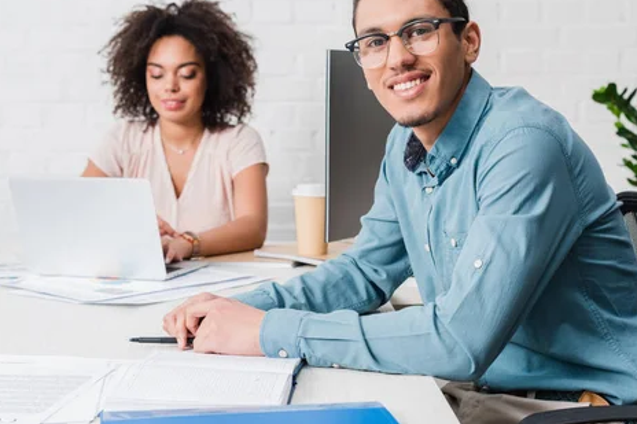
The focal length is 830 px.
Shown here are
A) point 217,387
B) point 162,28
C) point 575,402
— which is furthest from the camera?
point 162,28

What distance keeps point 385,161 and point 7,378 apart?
731mm

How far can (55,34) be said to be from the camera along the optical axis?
8.68 ft

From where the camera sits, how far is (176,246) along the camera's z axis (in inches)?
69.3

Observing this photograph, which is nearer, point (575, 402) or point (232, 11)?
point (575, 402)

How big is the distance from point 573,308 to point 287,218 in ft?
5.45

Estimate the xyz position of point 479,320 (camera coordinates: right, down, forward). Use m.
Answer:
(0.19, 0.13, 0.99)

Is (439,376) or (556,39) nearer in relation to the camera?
(439,376)

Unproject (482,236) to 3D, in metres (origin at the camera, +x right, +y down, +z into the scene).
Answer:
(0.20, 0.03, 1.02)

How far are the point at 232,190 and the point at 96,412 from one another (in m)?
1.59

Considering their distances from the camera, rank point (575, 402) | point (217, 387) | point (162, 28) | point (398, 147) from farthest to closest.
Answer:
1. point (162, 28)
2. point (398, 147)
3. point (575, 402)
4. point (217, 387)

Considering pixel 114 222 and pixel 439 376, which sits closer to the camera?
pixel 439 376

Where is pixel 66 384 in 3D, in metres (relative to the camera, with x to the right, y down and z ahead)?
(-0.28, 0.19, 0.93)

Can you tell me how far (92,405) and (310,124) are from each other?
1888mm

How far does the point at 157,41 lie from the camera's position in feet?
7.73

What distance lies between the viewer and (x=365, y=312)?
1.40 m

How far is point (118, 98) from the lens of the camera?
2526 millimetres

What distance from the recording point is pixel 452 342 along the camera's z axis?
99 centimetres

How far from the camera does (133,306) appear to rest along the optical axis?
1.36 metres

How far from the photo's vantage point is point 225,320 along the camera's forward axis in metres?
1.09

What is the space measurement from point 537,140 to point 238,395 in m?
0.50

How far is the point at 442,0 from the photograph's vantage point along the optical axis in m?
1.19

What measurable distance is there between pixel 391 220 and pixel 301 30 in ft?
4.46
